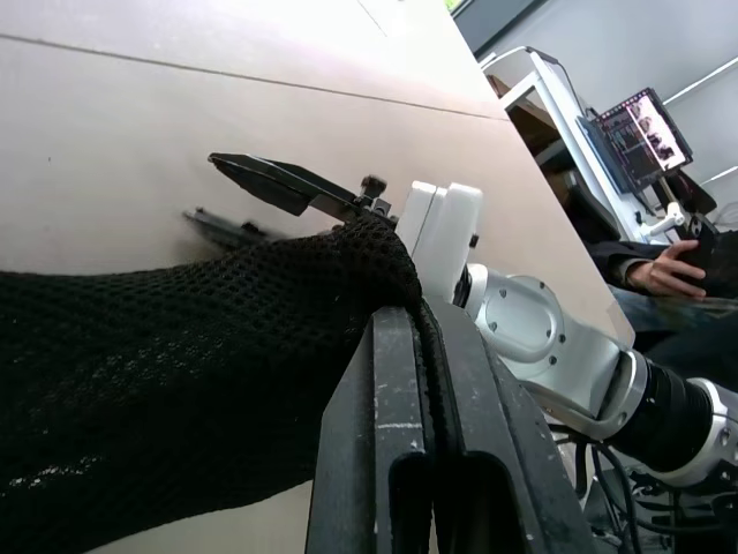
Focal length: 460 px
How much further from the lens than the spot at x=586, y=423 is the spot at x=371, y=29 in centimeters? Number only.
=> 20.4
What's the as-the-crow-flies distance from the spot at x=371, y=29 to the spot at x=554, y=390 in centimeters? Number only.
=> 39.2
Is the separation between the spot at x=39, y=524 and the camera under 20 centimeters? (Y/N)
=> Y.
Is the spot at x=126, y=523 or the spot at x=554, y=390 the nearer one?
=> spot at x=126, y=523
